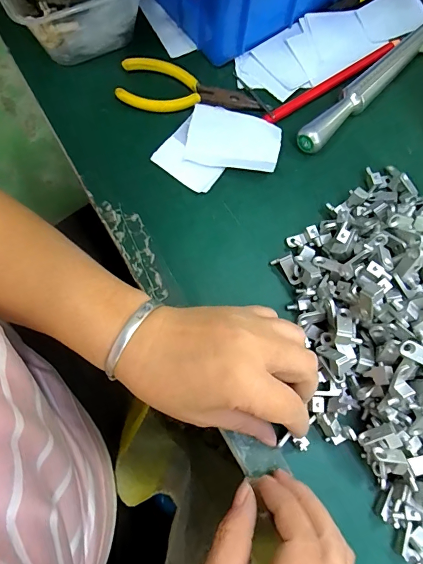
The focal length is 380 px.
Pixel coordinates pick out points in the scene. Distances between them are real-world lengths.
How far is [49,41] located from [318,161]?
0.777ft

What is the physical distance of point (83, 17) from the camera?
29.3cm

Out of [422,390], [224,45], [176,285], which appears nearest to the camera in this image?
[422,390]

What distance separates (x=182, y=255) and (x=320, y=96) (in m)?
0.188

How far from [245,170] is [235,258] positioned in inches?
2.80

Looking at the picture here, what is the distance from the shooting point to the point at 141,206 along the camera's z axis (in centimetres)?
29.3

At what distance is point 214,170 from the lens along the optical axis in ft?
0.984

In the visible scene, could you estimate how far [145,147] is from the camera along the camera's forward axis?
0.307m

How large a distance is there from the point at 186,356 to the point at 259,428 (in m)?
0.073

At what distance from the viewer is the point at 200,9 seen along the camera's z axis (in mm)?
286

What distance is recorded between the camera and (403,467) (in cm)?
22.9

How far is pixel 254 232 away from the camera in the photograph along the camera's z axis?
29.3 cm

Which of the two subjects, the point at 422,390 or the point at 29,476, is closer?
the point at 29,476

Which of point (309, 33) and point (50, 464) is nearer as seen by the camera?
point (50, 464)

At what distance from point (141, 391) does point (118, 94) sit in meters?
0.239

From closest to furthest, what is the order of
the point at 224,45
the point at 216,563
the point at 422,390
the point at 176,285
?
the point at 216,563, the point at 422,390, the point at 176,285, the point at 224,45

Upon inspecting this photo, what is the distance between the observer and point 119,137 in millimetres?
311

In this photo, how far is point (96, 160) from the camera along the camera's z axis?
1.000 ft

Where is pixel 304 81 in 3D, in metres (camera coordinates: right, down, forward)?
(0.081, -0.173, 0.326)

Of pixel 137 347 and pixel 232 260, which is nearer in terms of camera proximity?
pixel 137 347

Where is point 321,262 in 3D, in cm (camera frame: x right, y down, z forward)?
(7.9, -1.4, 27.0)

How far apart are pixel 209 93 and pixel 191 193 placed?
9.1 cm

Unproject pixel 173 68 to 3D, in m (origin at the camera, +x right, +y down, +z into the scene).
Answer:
(-0.032, -0.181, 0.320)
